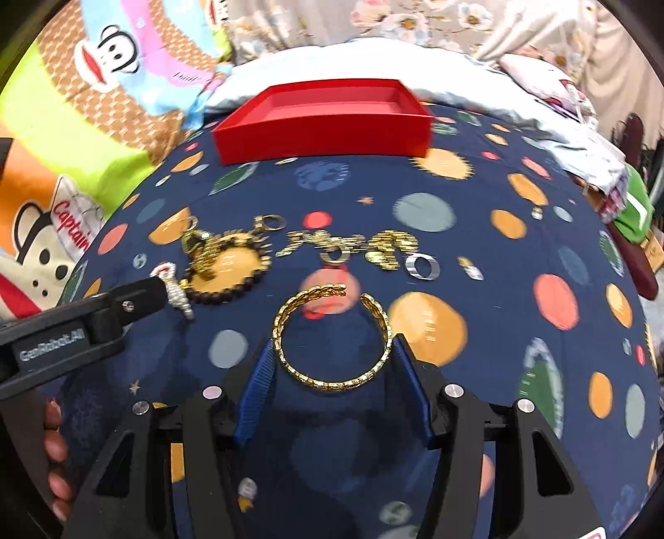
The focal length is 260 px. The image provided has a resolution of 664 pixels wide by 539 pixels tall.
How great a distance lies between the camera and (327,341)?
0.466ft

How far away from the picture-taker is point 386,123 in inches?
8.70

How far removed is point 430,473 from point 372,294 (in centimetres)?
11.1

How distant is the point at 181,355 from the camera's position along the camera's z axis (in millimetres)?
140

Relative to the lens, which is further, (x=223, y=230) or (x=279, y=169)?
(x=279, y=169)

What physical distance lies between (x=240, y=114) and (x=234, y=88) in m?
0.28

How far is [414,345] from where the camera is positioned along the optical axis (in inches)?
5.37

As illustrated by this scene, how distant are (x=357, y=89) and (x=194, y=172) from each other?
0.32 m

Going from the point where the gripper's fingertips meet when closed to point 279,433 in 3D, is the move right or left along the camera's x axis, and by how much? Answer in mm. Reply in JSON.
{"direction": "left", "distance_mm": 29}

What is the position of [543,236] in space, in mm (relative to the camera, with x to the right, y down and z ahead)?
(196, -40, 177)

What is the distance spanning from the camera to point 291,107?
1.289ft

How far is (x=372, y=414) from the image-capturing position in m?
0.12

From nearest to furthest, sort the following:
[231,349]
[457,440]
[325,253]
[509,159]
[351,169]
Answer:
[457,440] < [231,349] < [325,253] < [351,169] < [509,159]

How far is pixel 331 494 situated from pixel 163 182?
380 mm

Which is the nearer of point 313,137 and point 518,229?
point 518,229

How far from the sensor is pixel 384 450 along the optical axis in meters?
0.10

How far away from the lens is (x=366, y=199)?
0.694 ft

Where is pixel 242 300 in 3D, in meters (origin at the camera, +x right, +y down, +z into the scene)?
(-0.060, 0.014, 0.162)

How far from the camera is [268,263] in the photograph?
175mm

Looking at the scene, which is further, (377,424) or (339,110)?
(339,110)

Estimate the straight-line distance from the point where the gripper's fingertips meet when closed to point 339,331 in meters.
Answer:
0.02

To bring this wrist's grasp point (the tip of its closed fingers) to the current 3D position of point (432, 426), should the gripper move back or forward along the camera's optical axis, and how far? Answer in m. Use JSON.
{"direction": "back", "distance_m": 0.070}

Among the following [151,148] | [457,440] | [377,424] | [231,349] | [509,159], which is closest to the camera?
[457,440]

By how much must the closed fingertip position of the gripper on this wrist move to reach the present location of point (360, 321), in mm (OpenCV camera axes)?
(15, -12, 19)

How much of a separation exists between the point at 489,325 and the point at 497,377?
0.112 ft

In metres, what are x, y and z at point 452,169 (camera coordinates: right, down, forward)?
(0.128, -0.118, 0.237)

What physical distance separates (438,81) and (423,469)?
66.9 centimetres
